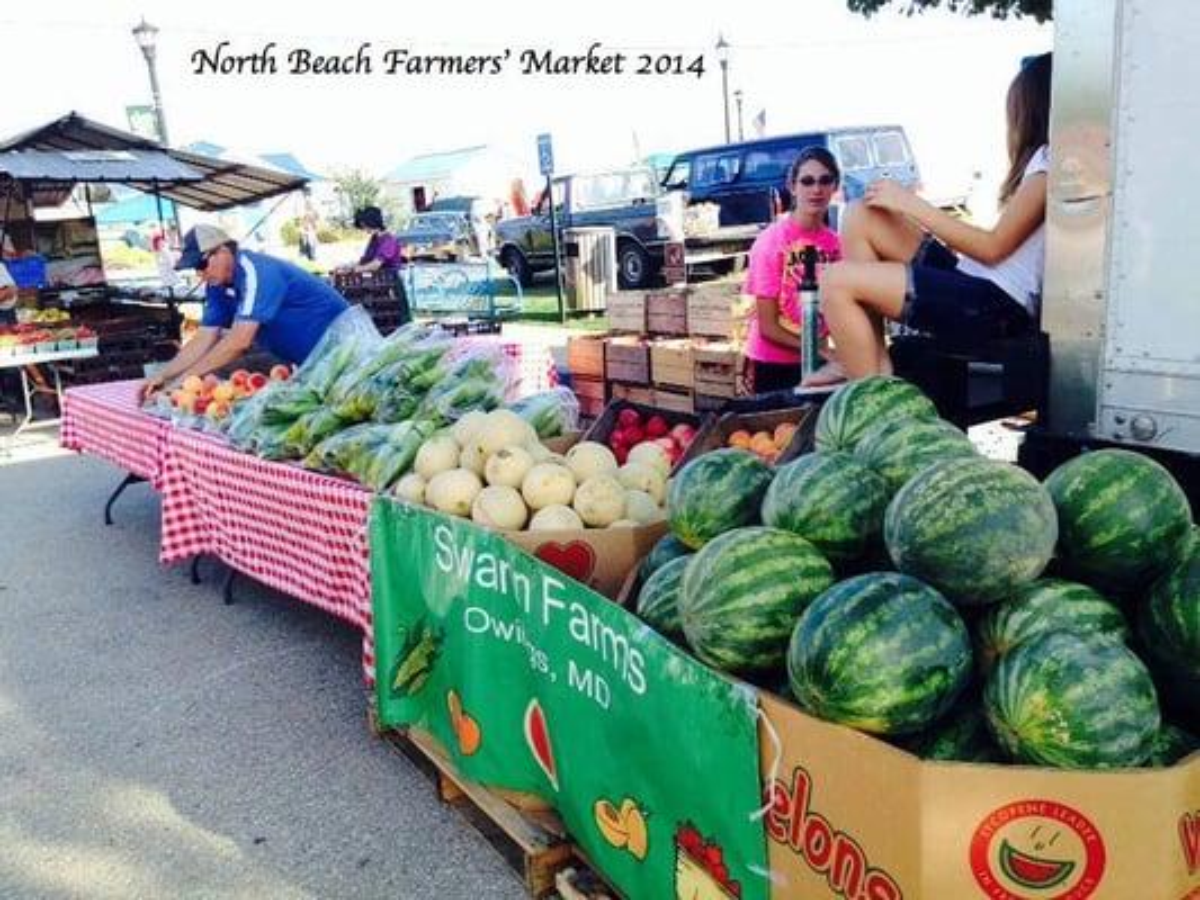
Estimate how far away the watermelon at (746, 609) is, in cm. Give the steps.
Edge pixels: (789, 531), (704, 663)
True size: about 30.2 cm
Apparent size = sqrt((789 - 704)^2 + (663 - 531)^2) = 157 px
Focal length: about 1060 px
Depth = focal length * true size / apparent size = 1060 * 30.2 / 157 = 203.9 cm
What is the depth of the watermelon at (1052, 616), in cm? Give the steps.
Edge pixels: (977, 651), (1126, 619)
True size: about 27.1 cm
Apparent size = sqrt((1126 - 977)^2 + (651 - 619)^2) = 152 px
Depth = focal length * true size / apparent size = 1060 * 27.1 / 152 = 189.0 cm
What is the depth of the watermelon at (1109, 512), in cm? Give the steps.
Edge pixels: (1057, 517), (1193, 517)
True size: about 25.9 cm
Apparent size = 1193 - 1057 = 136 px
Depth = focal length * true size / apparent size = 1060 * 25.9 / 136 = 201.9 cm
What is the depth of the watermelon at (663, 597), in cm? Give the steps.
Edge pixels: (686, 553), (676, 641)
True size: about 19.3 cm
Apparent size = sqrt((686 - 676)^2 + (641 - 553)^2) = 89 px
Depth = focal length * true size / apparent size = 1060 * 19.3 / 89 = 229.9 cm
